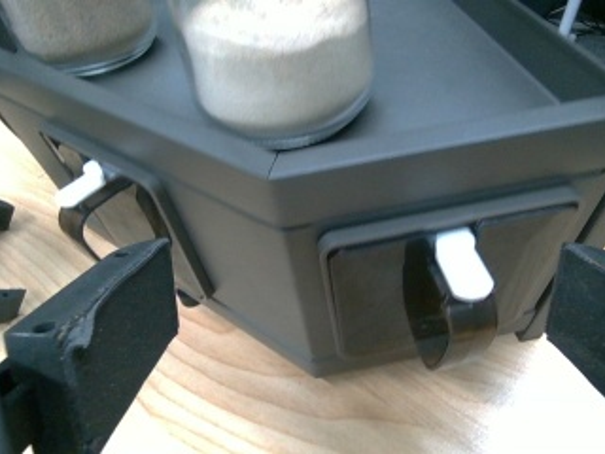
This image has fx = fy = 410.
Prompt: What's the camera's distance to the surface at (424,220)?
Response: Approximately 4.8 in.

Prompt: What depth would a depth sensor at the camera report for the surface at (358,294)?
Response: 5.5 in.

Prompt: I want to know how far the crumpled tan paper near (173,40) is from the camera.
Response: There isn't a crumpled tan paper in this view.

